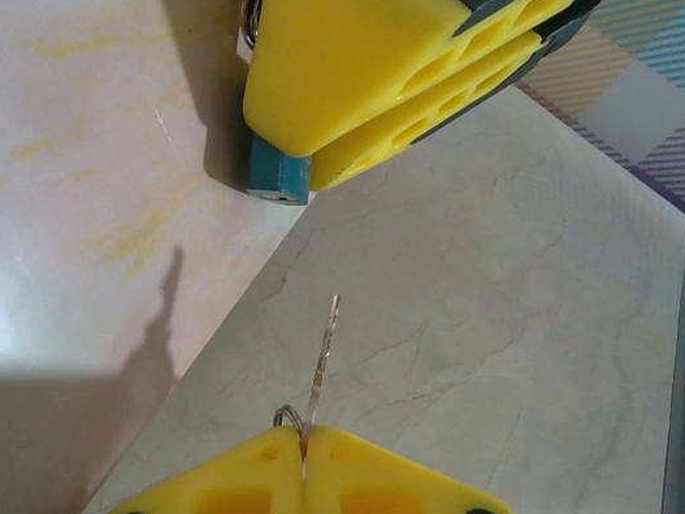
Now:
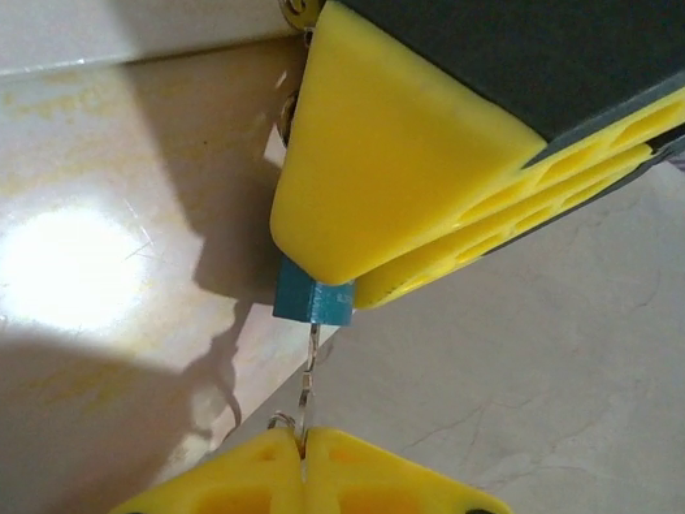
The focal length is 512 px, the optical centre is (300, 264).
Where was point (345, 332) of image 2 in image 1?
[295, 267]
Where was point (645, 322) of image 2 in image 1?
[555, 259]
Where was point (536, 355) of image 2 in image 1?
[465, 286]
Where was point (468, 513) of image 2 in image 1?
on the gripper
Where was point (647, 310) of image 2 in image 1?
[556, 249]
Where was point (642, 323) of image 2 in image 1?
[552, 260]
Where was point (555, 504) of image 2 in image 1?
[486, 406]
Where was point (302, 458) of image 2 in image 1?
on the gripper
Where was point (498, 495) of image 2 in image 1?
[438, 400]
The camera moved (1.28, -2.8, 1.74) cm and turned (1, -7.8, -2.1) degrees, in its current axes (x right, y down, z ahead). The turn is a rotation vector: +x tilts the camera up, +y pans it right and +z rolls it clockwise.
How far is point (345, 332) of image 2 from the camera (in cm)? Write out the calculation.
In image 1: (295, 267)
Lens distortion: small
Without the rotation = (295, 267) rotated by (-1, 7.8, 2.1) degrees = (365, 277)
Shift in y = 277 - 332 = -55 px
Pixels from centre = 277 - 264 = 13 px
Depth = (focal length * move down - pixels from centre * move ahead) / shift = (512 * (-2.8) - 13 * 1.74) / (-55) = (-1433.6 - 22.62) / (-55) = -1456.22 / (-55) = 26.5 cm
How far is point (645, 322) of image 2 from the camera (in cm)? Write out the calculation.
In image 1: (555, 259)
Lens distortion: small
Without the rotation = (555, 259) rotated by (-1, 7.8, 2.1) degrees = (649, 279)
Shift in y = 279 - 322 = -43 px
Pixels from centre = 279 - 264 = 15 px
Depth = (focal length * move down - pixels from centre * move ahead) / shift = (512 * (-2.8) - 15 * 1.74) / (-43) = (-1433.6 - 26.1) / (-43) = -1459.7 / (-43) = 33.9 cm
